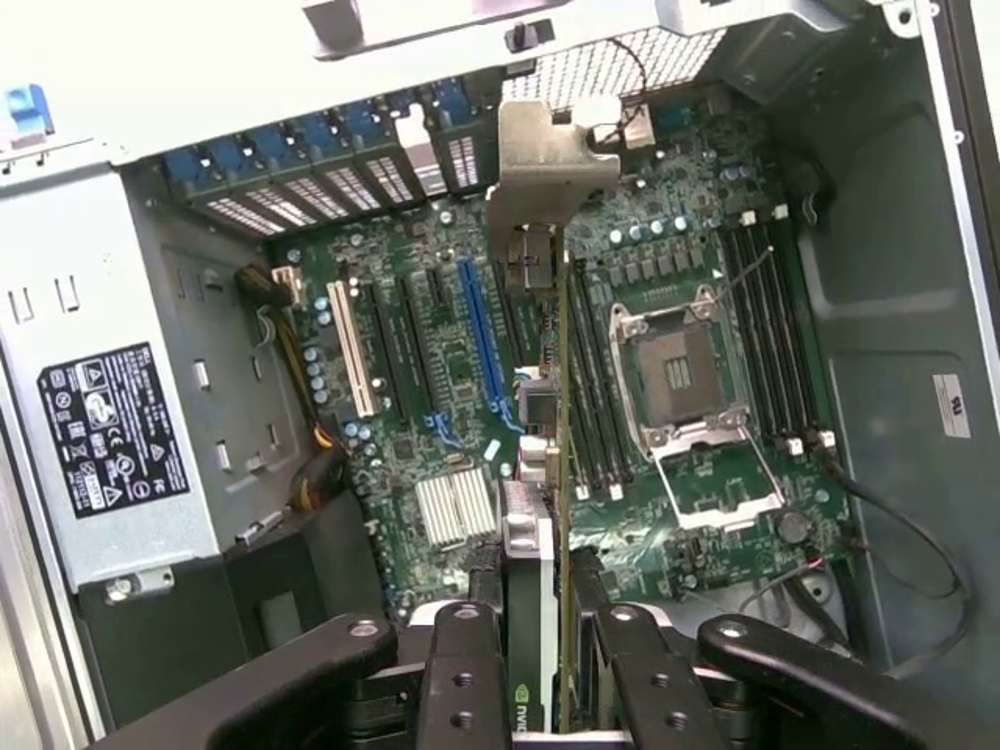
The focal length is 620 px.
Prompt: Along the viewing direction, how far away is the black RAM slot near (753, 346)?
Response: 38.9 centimetres

